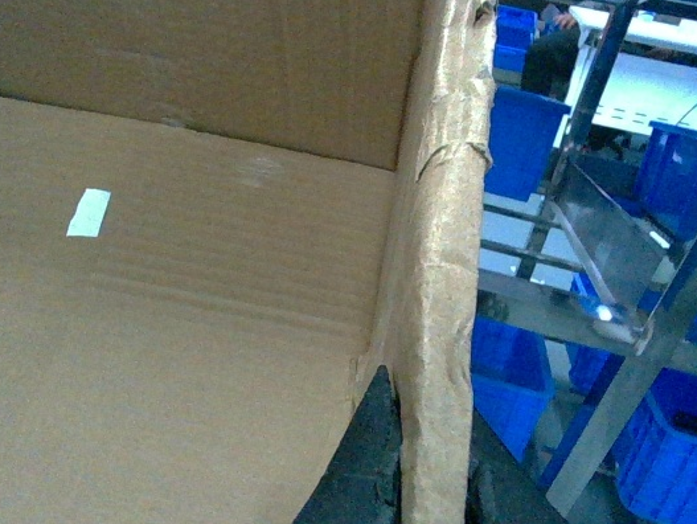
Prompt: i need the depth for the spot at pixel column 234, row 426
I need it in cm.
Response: I'd say 24.8 centimetres.

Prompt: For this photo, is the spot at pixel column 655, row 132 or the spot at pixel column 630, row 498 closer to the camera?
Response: I'd say the spot at pixel column 630, row 498.

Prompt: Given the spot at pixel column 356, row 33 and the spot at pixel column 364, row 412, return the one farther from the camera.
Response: The spot at pixel column 356, row 33 is further away.

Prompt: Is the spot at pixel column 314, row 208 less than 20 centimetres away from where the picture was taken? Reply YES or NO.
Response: NO.

